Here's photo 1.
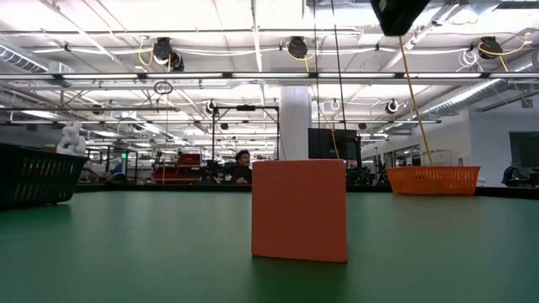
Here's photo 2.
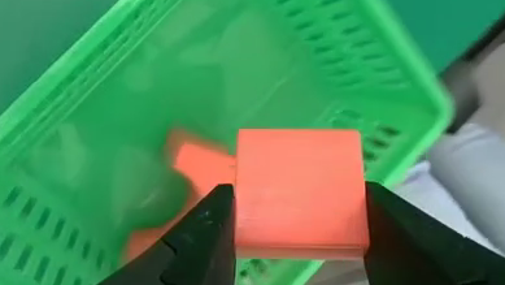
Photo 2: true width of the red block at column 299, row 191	0.03 m.
